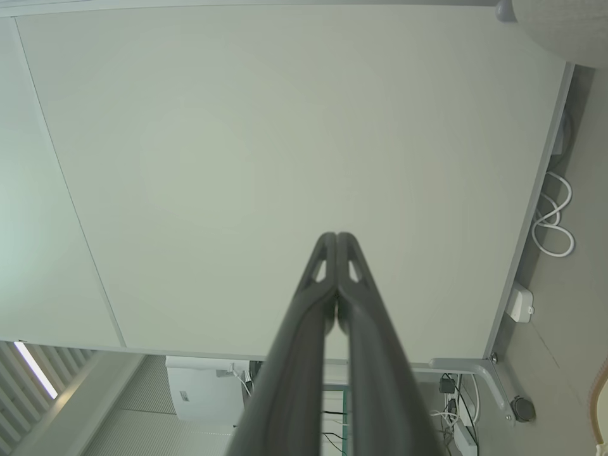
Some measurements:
Q1. how far apart the spot at (505, 89) and the spot at (458, 42)
Measure in cm.
A1. 13.9

Q2. How far is the spot at (168, 277) from me, looking through this camera? Measure in cm.
A2. 92.8

Q3. If I drew a straight line from the spot at (536, 154) to the spot at (444, 387), how long would it be? Measure in cm.
A3. 115.1

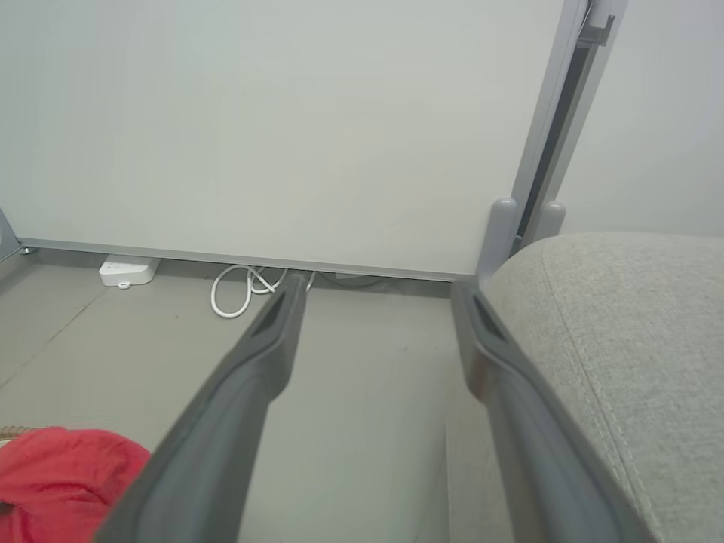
Q4. how far apart the spot at (645, 250) and the spot at (56, 111)
Measure in cm.
A4. 80.6

Q5. How far is the spot at (148, 121) from me, looking through this camera? Measure in cm.
A5. 58.0

Q6. If I drew a straight line from the spot at (575, 245) to the spot at (366, 367), how long would it be? Measure in cm.
A6. 40.1

